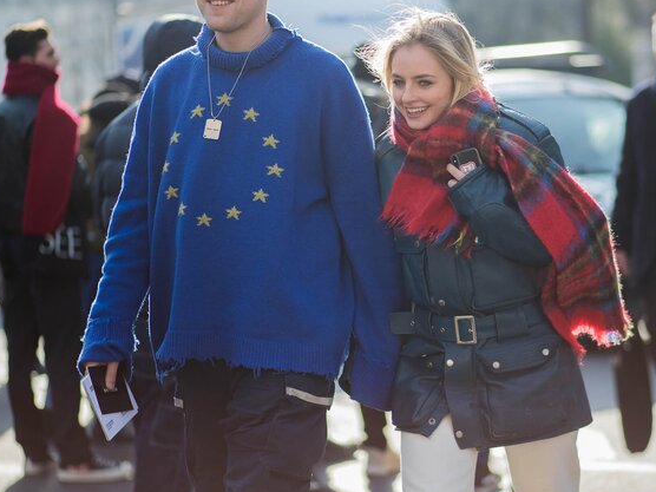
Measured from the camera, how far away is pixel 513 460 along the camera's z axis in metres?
6.26

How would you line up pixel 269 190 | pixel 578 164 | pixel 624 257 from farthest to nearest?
pixel 578 164 → pixel 624 257 → pixel 269 190

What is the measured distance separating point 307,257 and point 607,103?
39.2 feet

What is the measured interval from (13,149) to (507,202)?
16.9 feet

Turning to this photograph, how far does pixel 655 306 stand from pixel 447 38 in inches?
175

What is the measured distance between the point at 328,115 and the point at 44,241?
15.5ft

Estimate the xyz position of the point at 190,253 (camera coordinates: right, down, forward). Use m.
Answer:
(-0.35, 0.02, 6.10)

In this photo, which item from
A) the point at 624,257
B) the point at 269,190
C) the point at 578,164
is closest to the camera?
the point at 269,190

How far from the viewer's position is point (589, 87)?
18.1 metres

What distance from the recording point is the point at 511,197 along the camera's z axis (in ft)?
20.2

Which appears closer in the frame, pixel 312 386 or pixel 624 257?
pixel 312 386

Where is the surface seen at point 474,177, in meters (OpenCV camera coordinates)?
(0.37, -0.17, 6.09)

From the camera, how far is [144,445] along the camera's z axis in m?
8.24

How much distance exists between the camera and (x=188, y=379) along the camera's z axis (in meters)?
6.23

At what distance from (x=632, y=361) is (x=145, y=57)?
9.07 feet

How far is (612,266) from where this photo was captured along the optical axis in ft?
20.5

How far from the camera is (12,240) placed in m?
11.0

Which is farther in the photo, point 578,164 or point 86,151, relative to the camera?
point 578,164

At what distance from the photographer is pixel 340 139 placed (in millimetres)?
6146

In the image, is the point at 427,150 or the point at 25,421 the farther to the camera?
the point at 25,421

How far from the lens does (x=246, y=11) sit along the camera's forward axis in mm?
6171

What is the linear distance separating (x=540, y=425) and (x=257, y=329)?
29.8 inches

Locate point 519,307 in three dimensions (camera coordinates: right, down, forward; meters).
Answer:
(0.49, 0.16, 6.17)
